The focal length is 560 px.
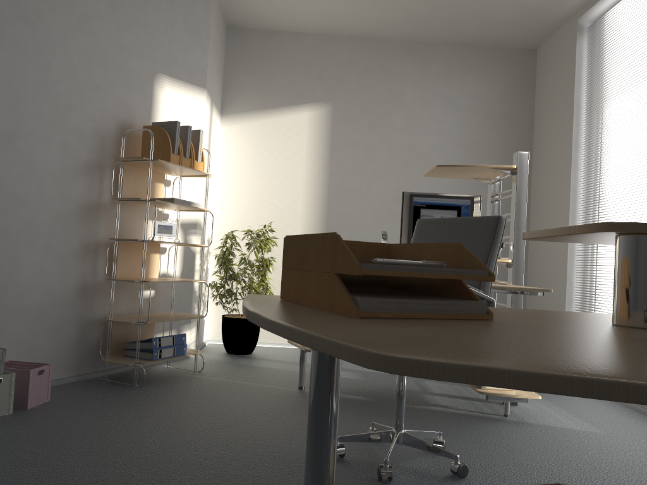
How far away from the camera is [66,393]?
3.10 metres

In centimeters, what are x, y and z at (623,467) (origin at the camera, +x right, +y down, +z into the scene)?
(129, 97, 241)

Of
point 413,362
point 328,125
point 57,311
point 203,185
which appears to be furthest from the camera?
point 328,125

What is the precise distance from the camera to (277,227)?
17.3 ft

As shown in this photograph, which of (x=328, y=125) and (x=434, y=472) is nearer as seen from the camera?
(x=434, y=472)

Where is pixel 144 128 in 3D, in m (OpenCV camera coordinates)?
(-1.18, -0.75, 3.68)

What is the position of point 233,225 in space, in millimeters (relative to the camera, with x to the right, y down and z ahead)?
(-845, -157, 5258)

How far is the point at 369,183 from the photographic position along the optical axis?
5323mm

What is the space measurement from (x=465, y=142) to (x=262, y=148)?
194 cm

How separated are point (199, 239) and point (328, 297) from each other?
3.92 metres

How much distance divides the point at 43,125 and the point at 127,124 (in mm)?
651

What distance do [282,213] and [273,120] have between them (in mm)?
886

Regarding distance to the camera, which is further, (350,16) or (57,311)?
(350,16)

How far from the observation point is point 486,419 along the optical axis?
3.06 meters

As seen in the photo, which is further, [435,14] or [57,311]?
[435,14]

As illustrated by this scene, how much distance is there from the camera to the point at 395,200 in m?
5.32

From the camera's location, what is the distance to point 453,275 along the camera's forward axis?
0.80 m

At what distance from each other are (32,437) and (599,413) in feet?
9.97

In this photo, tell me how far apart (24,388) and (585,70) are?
15.1 feet

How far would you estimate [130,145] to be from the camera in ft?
12.4

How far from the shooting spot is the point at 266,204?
208 inches

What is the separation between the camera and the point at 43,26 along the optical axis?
124 inches

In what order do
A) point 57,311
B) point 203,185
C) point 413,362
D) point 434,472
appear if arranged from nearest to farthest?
point 413,362 → point 434,472 → point 57,311 → point 203,185
